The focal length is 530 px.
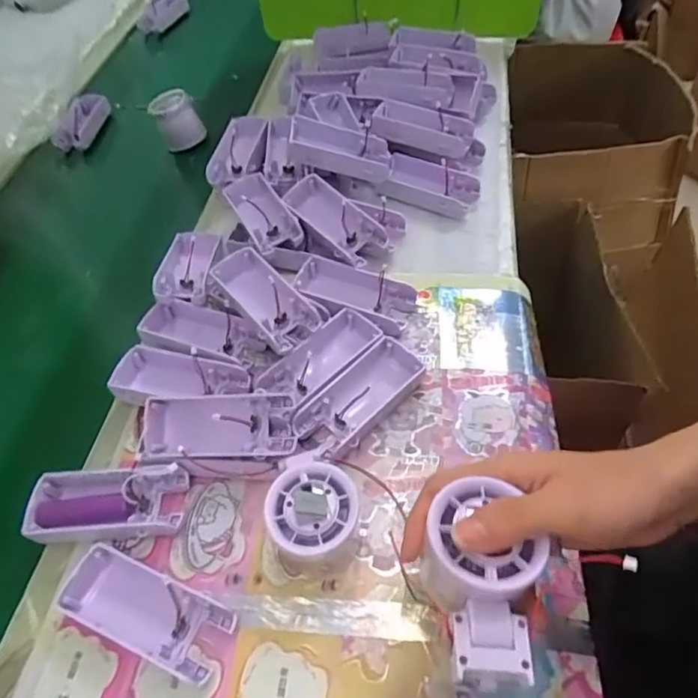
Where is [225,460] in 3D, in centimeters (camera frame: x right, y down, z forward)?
(-8.7, 7.9, 37.6)

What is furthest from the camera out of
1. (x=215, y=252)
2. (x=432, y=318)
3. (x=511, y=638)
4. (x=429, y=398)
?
(x=215, y=252)

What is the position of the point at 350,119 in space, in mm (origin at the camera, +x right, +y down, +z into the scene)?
(2, -262, 604)

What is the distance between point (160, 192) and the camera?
0.91m

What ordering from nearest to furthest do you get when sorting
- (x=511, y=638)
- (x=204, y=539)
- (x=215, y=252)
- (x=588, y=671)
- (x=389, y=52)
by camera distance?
(x=511, y=638)
(x=588, y=671)
(x=204, y=539)
(x=215, y=252)
(x=389, y=52)

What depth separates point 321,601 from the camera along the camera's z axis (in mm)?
344

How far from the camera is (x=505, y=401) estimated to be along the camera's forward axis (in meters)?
0.42

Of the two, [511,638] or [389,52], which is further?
[389,52]

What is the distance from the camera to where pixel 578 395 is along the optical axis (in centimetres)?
68.0

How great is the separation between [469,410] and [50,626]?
0.33 metres

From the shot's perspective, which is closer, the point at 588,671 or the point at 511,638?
the point at 511,638

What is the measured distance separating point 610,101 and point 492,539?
3.506ft

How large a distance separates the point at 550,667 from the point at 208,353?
32.3cm

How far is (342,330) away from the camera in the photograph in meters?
0.47

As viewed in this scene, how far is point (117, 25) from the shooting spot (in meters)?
1.01

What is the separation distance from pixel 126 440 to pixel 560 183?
75.0 centimetres

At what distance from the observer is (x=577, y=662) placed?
0.32 meters

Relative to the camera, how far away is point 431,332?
1.529 feet

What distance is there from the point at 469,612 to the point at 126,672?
224mm

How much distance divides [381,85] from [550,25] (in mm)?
616

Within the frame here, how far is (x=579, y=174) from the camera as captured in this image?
83.8 cm

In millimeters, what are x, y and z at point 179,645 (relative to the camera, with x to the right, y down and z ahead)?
(-106, 186, 332)

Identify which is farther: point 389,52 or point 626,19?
point 626,19
